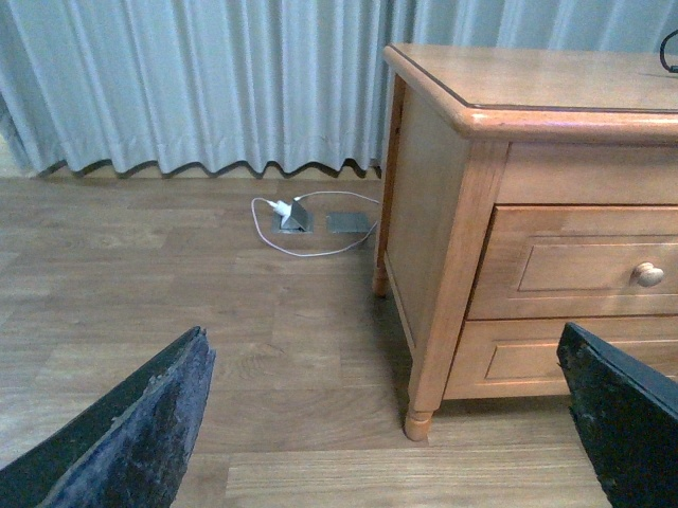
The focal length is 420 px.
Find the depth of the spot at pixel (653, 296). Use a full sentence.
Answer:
Looking through the camera, the spot at pixel (653, 296) is about 19.8 in away.
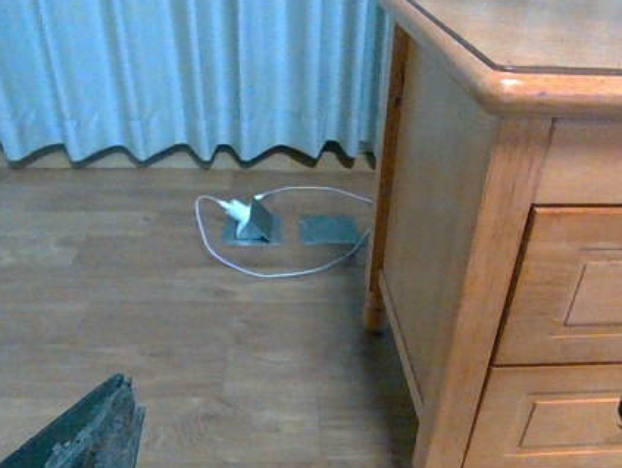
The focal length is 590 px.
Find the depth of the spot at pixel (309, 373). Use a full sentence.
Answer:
Looking through the camera, the spot at pixel (309, 373) is about 34.5 in away.
